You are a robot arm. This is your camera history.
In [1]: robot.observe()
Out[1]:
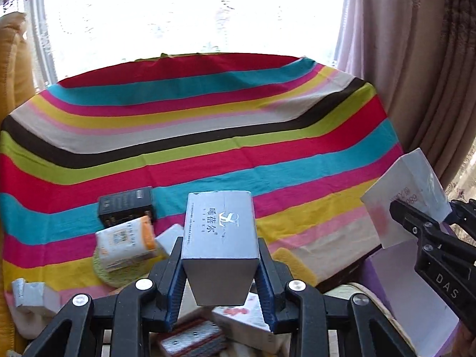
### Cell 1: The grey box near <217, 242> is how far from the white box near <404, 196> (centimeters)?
15.2

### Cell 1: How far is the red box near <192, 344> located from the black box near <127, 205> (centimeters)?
19.7

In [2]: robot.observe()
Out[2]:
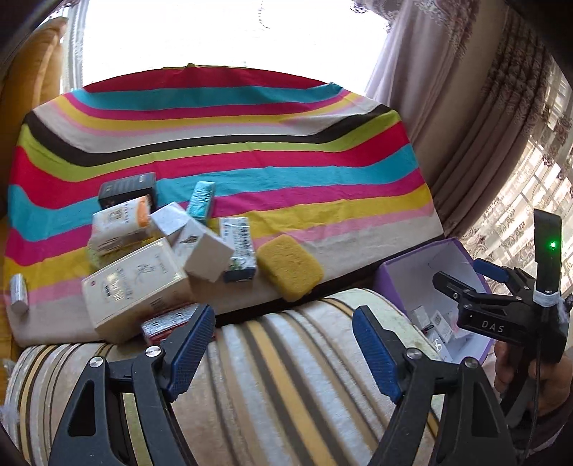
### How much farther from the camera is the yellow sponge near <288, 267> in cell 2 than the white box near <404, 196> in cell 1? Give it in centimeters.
9.3

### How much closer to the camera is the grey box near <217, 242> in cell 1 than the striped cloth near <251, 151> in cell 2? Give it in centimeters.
31.4

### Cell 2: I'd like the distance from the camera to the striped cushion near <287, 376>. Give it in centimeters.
13.4

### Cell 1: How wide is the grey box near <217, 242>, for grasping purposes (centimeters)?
3.4

